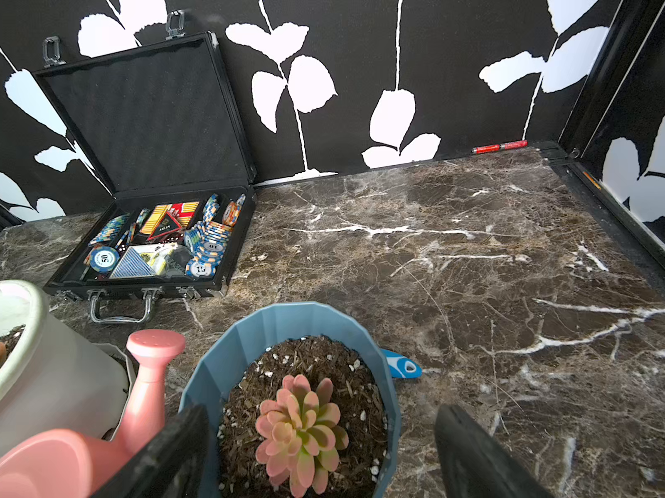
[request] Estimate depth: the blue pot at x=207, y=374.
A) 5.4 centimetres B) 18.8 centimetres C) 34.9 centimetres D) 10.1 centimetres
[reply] B) 18.8 centimetres
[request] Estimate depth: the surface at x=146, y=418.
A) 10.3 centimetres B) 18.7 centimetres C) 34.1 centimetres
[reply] B) 18.7 centimetres
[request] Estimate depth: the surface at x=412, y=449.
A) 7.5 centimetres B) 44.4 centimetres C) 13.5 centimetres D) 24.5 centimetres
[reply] D) 24.5 centimetres
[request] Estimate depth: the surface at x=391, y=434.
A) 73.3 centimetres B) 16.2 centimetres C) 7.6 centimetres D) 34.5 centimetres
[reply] B) 16.2 centimetres
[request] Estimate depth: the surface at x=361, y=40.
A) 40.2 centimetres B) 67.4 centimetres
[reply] A) 40.2 centimetres
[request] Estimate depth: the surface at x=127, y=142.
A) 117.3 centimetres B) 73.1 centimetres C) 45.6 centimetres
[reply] C) 45.6 centimetres
